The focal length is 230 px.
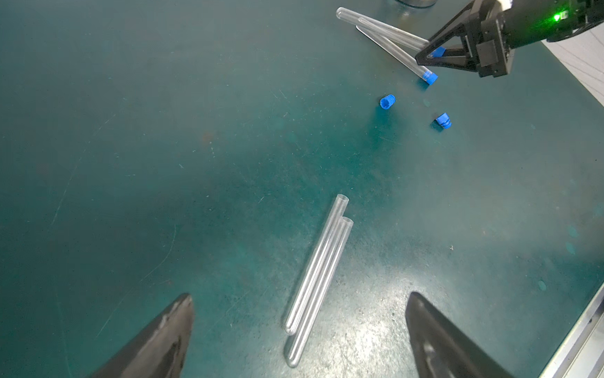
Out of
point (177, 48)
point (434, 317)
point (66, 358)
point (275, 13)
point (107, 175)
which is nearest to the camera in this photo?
point (434, 317)

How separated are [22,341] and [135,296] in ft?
0.282

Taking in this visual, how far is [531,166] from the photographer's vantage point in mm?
387

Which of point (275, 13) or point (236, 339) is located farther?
point (275, 13)

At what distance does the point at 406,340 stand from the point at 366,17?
46.9 cm

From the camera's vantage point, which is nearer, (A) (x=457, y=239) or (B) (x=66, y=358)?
(B) (x=66, y=358)

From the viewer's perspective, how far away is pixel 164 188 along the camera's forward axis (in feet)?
0.856

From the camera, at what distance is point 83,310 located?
0.217 metres

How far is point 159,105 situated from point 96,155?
0.086 m

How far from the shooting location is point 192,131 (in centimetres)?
28.6

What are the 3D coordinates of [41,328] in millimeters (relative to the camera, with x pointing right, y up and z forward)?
(-228, -114, 208)

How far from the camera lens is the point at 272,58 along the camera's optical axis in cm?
34.4

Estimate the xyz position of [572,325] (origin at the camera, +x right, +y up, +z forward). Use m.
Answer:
(0.348, -0.164, 0.316)

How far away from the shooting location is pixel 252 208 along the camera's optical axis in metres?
0.275

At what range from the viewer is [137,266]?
0.235 meters

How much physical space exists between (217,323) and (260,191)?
13.4 cm

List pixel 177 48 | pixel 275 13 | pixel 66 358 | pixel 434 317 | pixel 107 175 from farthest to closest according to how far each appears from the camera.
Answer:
pixel 275 13 > pixel 177 48 > pixel 107 175 > pixel 66 358 > pixel 434 317

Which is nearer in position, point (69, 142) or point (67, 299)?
point (67, 299)

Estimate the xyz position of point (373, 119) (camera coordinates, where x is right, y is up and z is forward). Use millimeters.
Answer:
(108, 99, 349)

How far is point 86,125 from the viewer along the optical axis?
0.860ft

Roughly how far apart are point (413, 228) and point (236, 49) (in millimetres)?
342

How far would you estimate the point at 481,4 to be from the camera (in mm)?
258

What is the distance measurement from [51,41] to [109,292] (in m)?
0.305
